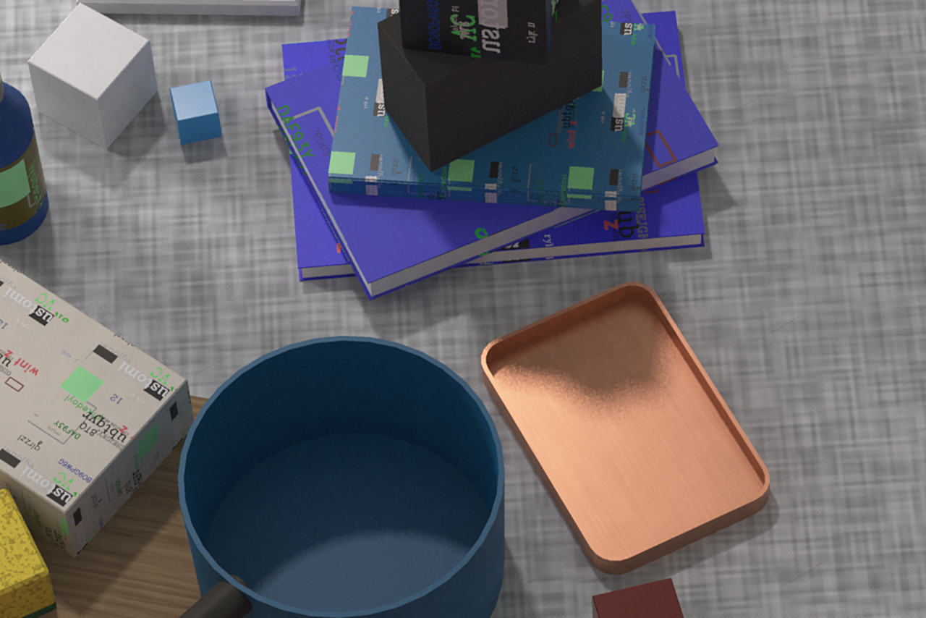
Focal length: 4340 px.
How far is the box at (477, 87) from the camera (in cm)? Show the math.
True span ≈ 12.4 cm
Edge pixels: (384, 94), (601, 78)
Span in pixels = √((601 − 384)² + (94 − 78)²) = 218 px
Depth = focal length × true span ÷ span in pixels = 4340 × 12.4 ÷ 218 = 246.9 cm
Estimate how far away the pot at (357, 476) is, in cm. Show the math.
True span ≈ 17.0 cm
Edge pixels: (178, 476), (504, 476)
Span in pixels = 504 − 178 = 326 px
Depth = focal length × true span ÷ span in pixels = 4340 × 17.0 ÷ 326 = 226.3 cm
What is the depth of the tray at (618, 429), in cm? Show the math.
True span ≈ 11.2 cm
Edge pixels: (540, 477), (708, 376)
Span in pixels = √((708 − 540)² + (477 − 376)²) = 196 px
Depth = focal length × true span ÷ span in pixels = 4340 × 11.2 ÷ 196 = 248.0 cm
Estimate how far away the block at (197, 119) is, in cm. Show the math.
True span ≈ 3.3 cm
Edge pixels: (190, 84), (201, 140)
Span in pixels = √((201 − 190)² + (140 − 84)²) = 57 px
Depth = focal length × true span ÷ span in pixels = 4340 × 3.3 ÷ 57 = 251.3 cm
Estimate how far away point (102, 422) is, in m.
2.33
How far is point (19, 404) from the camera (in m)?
2.34
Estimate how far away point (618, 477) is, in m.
2.36
